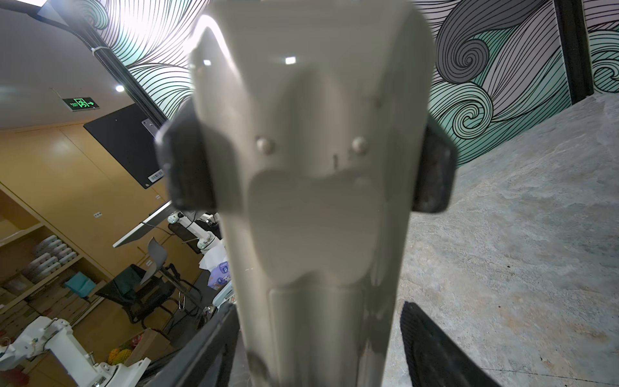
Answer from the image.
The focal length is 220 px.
Taking depth into account, the spot at (549,292) and the spot at (193,349) are 44.9 centimetres apart.
From the lens, the spot at (561,306) is about 29.1 centimetres away.
The range from the camera to the spot at (193,349) is 6.9 centimetres.
